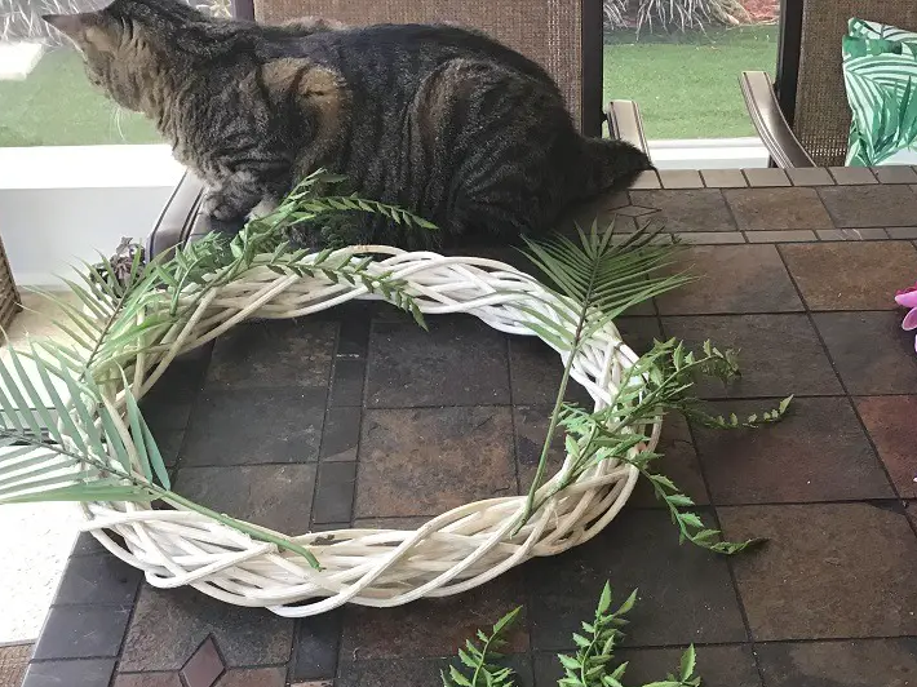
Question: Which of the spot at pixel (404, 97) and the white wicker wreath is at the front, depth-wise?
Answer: the white wicker wreath

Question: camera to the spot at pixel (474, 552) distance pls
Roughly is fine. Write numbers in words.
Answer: one hundred fourteen centimetres

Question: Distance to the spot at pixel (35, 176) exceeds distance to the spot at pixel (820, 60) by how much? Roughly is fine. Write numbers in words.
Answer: fifty-eight centimetres

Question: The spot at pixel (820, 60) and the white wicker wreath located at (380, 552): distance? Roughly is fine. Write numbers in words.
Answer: one hundred sixty-two centimetres

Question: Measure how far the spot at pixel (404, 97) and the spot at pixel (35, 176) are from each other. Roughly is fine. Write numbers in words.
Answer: one hundred fifty-four centimetres

